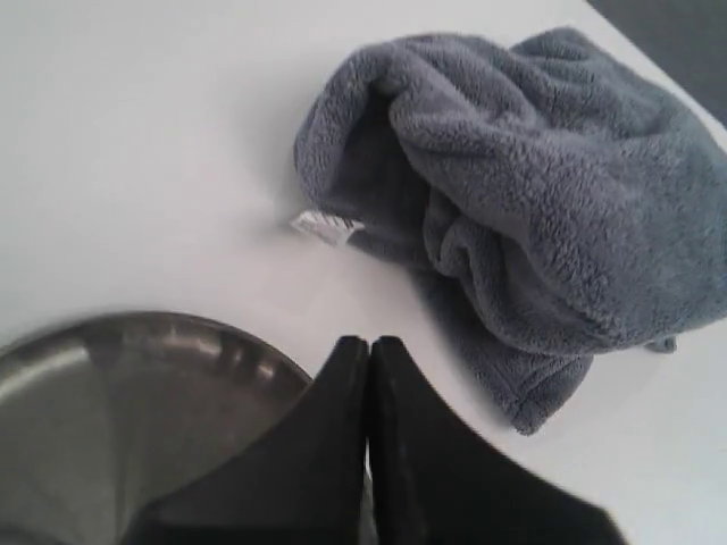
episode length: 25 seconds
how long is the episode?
25 seconds

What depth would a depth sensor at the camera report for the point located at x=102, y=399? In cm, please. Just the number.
30.9

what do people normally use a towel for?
drying or wiping things

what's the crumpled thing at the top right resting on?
a white surface

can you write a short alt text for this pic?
a crumpled grey towel and a round metal container on a white surface, with dark gripper fingers in front.

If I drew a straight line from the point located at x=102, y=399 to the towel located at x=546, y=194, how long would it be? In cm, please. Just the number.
25.4

